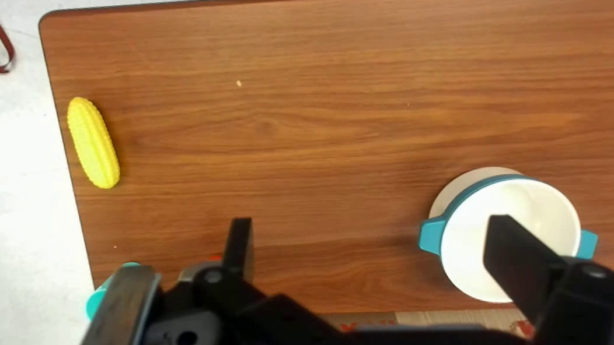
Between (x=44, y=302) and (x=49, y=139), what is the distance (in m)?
0.520

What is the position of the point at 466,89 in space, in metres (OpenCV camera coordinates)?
(0.156, -0.081, 0.427)

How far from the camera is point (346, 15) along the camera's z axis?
1.328 ft

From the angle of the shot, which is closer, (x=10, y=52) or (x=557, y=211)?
(x=557, y=211)

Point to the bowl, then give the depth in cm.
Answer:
(469,250), 44.1 cm

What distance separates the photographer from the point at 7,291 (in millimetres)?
1263

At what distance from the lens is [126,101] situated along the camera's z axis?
0.425 m

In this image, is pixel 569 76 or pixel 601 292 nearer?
pixel 601 292

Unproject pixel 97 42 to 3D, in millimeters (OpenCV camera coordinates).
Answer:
(-200, -124, 408)

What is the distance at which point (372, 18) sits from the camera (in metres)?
0.406

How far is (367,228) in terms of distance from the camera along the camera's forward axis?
0.470 m

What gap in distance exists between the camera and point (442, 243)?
1.348 ft

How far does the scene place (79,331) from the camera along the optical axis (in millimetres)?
1323

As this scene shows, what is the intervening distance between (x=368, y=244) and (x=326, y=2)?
0.254 metres

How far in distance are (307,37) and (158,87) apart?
15.4 centimetres

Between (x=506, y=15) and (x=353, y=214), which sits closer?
(x=506, y=15)

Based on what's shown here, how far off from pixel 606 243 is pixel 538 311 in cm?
43.6

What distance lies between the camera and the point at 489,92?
428 millimetres
